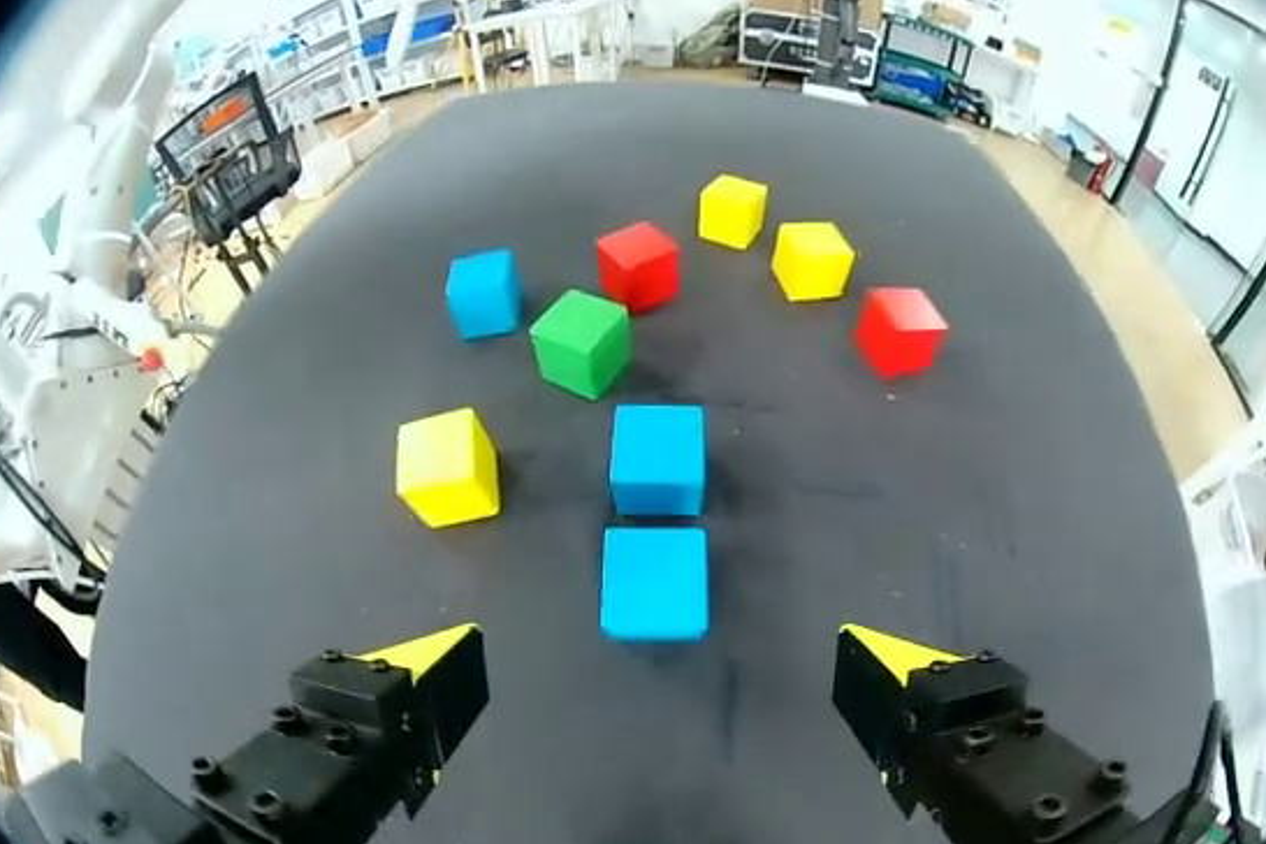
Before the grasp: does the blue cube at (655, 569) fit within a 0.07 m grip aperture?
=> yes
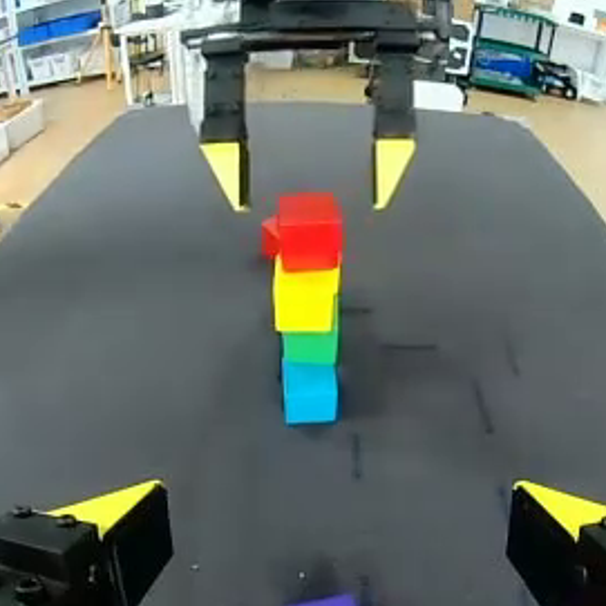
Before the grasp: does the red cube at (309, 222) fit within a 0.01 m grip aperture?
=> no
